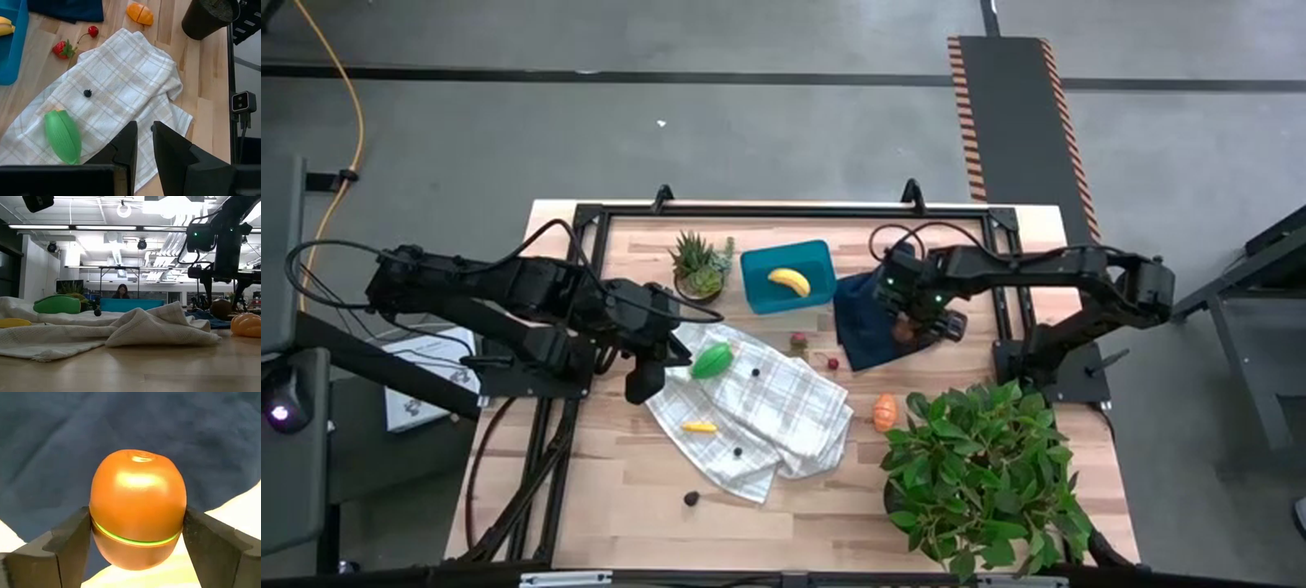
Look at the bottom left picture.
### Which way must you shift to be aligned with the dark cloth at <104, 427>: left or right? Tell me briefly.
Should be left.

### Along the approach axis only, how far from the fingertips to the dark cloth at <104, 427>, in centimeters? A rough figure will do. Tell me briefly.
It's 4 centimeters.

### Up or down in my own frame, to aim at the brown fruit at <138, 507>? Tell me briefly.
Move the hand up.

### Can you tell how far the brown fruit at <138, 507> is from the camera, in centimeters? A rough figure will do. Tell me briefly.
About 8 centimeters.

### Wrist camera view: which way, up or down, to aim the gripper at the dark cloth at <104, 427>? Tell me briefly.
Up, as the camera sees it.

